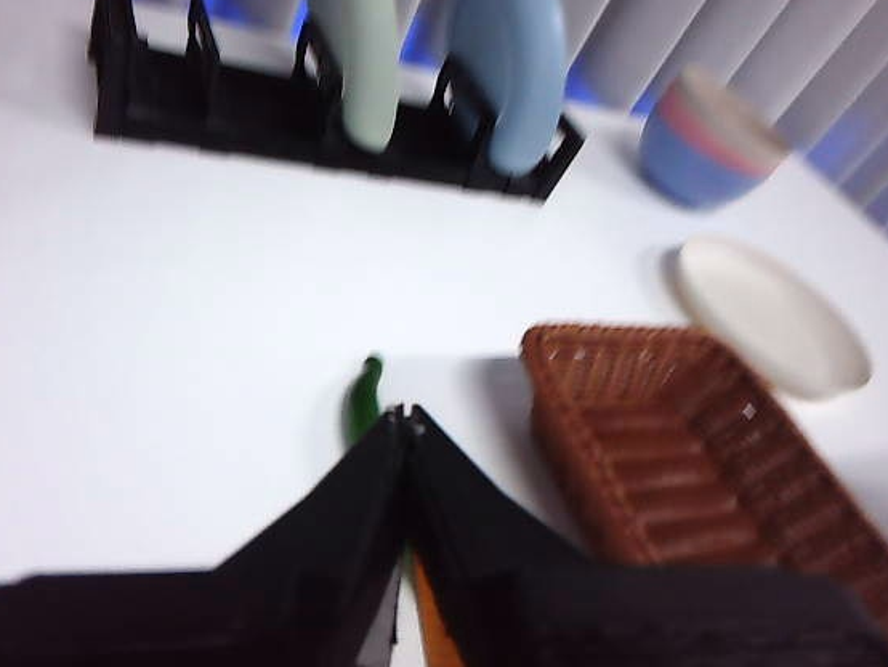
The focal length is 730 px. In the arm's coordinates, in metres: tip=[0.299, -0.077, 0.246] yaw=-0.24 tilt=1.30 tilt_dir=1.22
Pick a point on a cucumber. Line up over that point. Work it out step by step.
Cucumber: pixel (363, 396)
Going straight down, the gripper lands: below the picture
Error right in the picture ≈ 0.055 m
Error up in the picture ≈ 0.207 m
Picture right, in the arm's axes = (cos(yaw), sin(yaw)) = (cos(-0.24), sin(-0.24)) = (0.971, -0.238)
Picture up, in the arm's axes = (-sin(yaw), cos(yaw)) = (0.238, 0.971)
Move = error right × picture right + error up × picture up = 0.055 × (0.971, -0.238) + 0.207 × (0.238, 0.971) = (0.103, 0.188) m
New position = tip + move = (0.299, -0.077) + (0.103, 0.188) = (0.402, 0.111) m
Distance to move = √(0.103² + 0.188²) = 0.214 m
Lined up already (within 0.02 m)? 0.214 ≥ 0.02, so no
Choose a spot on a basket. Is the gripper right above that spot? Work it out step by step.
Basket: pixel (698, 459)
Going straight down, the gripper lands: below the picture
Error right in the picture ≈ 0.292 m
Error up in the picture ≈ 0.231 m
Picture right, in the arm's axes = (cos(yaw), sin(yaw)) = (cos(-0.24), sin(-0.24)) = (0.971, -0.238)
Picture up, in the arm's axes = (-sin(yaw), cos(yaw)) = (0.238, 0.971)
Move = error right × picture right + error up × picture up = 0.292 × (0.971, -0.238) + 0.231 × (0.238, 0.971) = (0.339, 0.155) m
New position = tip + move = (0.299, -0.077) + (0.339, 0.155) = (0.638, 0.078) m
Distance to move = √(0.339² + 0.155²) = 0.373 m
Lined up (within 0.02 m)? 0.373 ≥ 0.02, so no
